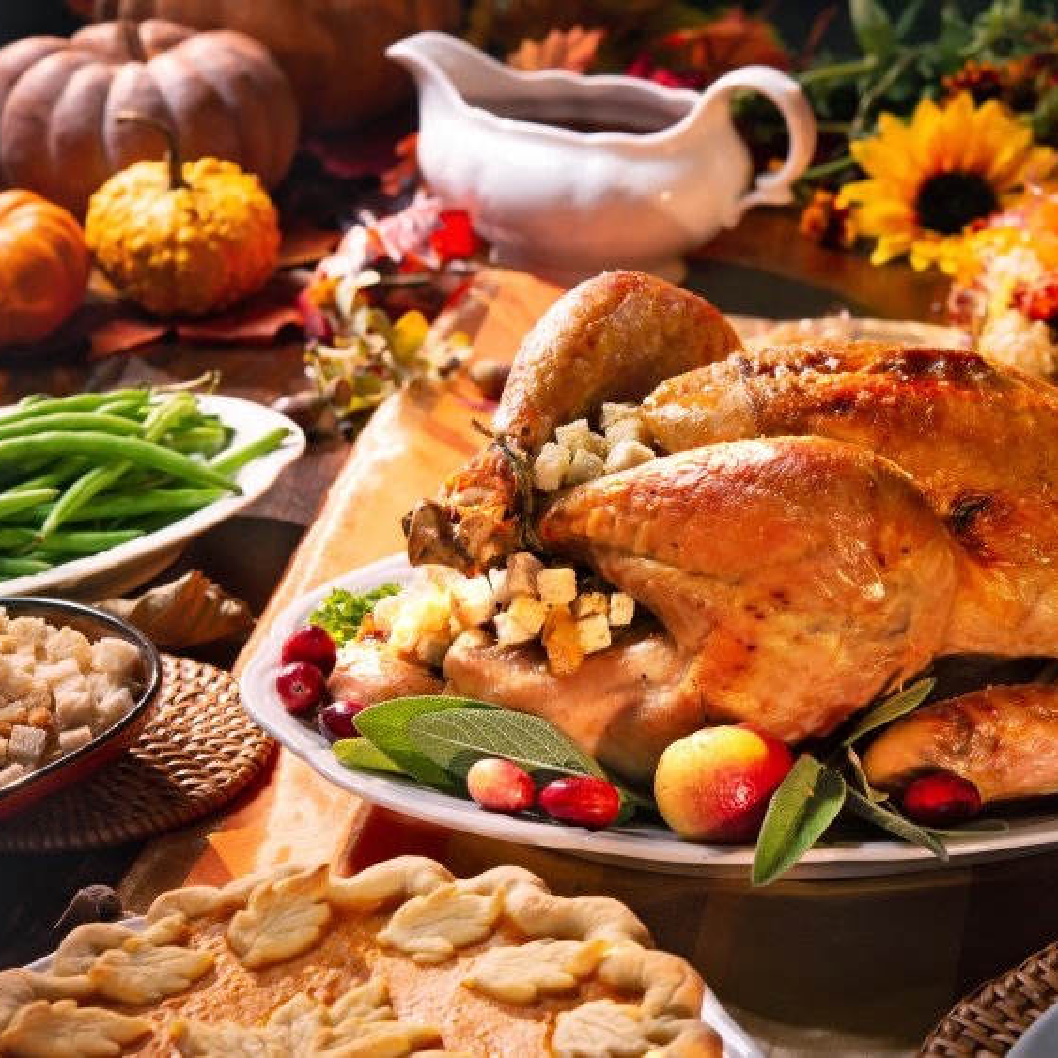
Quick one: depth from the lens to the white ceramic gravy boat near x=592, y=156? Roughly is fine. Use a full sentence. The white ceramic gravy boat near x=592, y=156 has a depth from the camera of 146 cm.
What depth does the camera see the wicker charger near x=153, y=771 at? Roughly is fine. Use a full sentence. In this image, the depth of the wicker charger near x=153, y=771 is roughly 105 cm.
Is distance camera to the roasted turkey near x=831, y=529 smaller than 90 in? Yes.
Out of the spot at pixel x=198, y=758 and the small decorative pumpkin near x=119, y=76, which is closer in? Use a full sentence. Between the spot at pixel x=198, y=758 and the small decorative pumpkin near x=119, y=76, the one more in the foreground is the spot at pixel x=198, y=758.
